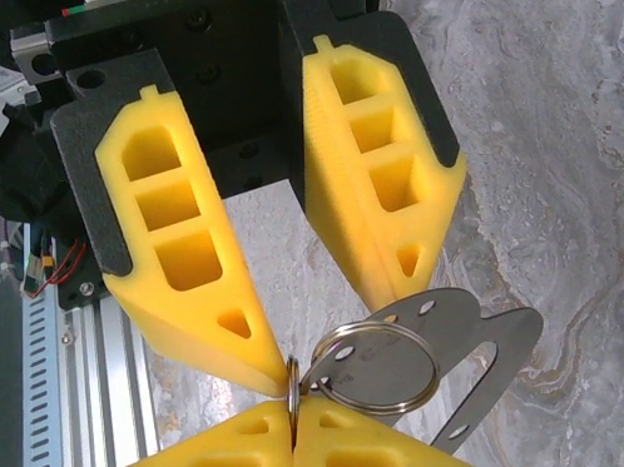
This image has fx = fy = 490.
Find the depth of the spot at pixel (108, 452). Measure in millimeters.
394 mm
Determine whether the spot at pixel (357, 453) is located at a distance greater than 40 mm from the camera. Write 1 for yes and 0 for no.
1
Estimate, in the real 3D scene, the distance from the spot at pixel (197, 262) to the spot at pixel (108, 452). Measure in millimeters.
374 mm
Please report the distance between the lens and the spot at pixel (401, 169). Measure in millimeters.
106 mm
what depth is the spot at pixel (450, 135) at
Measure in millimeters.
107 mm
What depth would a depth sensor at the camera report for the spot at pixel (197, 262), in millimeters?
98 mm
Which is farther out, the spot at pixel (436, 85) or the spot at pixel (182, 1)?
the spot at pixel (436, 85)
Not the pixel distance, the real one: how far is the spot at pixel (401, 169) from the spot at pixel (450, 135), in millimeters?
13 mm
